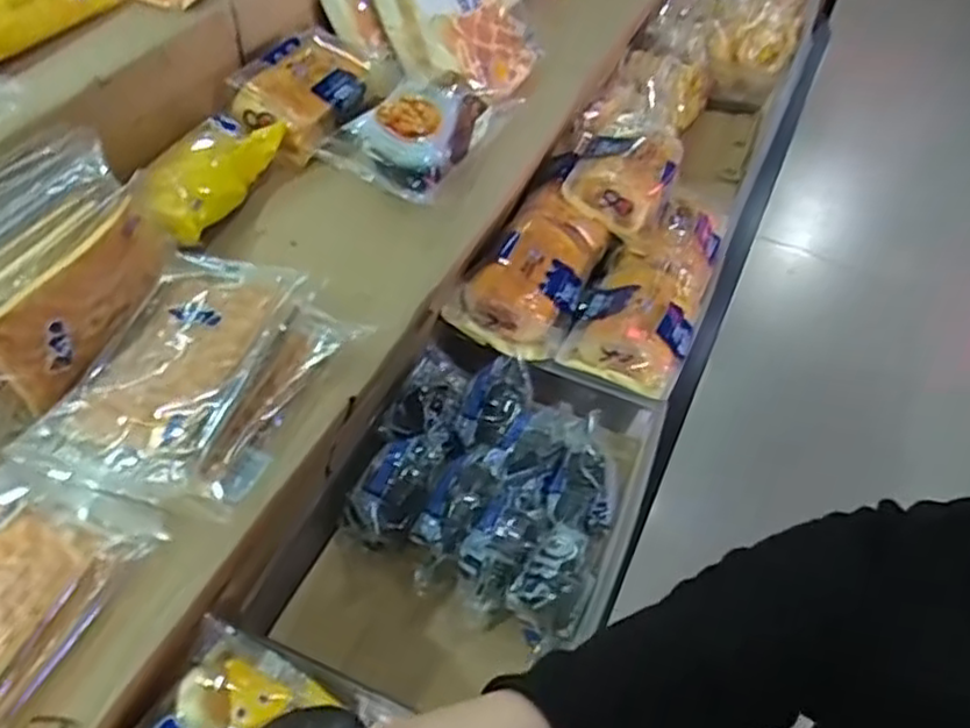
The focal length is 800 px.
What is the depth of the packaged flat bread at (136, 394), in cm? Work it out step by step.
Endpoints: (219, 258), (92, 487)
Actual span ≈ 14.9 cm
Apparent span = √((219 - 92)² + (487 - 258)²) = 262 px
Distance from the camera = focal length × actual span / apparent span = 800 × 14.9 / 262 = 45.5 cm
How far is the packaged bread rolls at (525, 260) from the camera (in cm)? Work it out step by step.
Endpoints: (559, 179), (447, 322)
Actual span ≈ 15.9 cm
Apparent span = √((559 - 447)² + (322 - 179)²) = 182 px
Distance from the camera = focal length × actual span / apparent span = 800 × 15.9 / 182 = 69.9 cm
